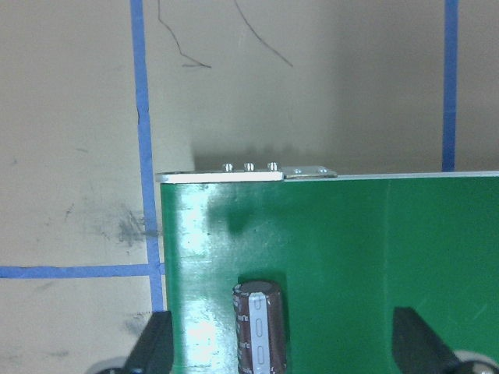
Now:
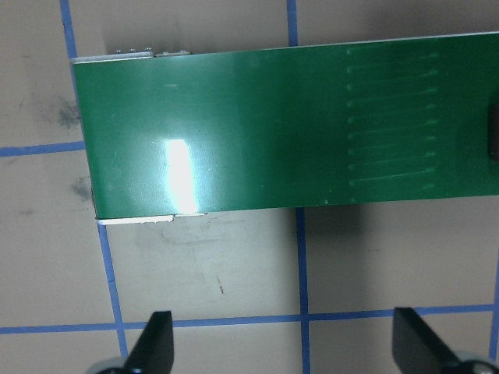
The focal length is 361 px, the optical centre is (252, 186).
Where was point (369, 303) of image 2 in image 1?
out of view
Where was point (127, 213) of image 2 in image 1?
out of view
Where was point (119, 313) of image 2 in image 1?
out of view
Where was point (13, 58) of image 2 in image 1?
[65, 151]
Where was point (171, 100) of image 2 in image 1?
[303, 239]
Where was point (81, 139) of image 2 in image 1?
[145, 262]
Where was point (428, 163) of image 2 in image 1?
out of view
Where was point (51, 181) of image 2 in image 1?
[97, 314]
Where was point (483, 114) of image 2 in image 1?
out of view
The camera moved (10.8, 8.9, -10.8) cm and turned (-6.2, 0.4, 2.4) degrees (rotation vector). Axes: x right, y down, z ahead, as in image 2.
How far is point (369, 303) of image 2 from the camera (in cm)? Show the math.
Match in image 1: out of view, so can't triangulate
Depth by eye ≈ 45.3 cm
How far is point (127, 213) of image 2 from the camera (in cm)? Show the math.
Match in image 1: out of view, so can't triangulate
Depth by eye ≈ 36.4 cm
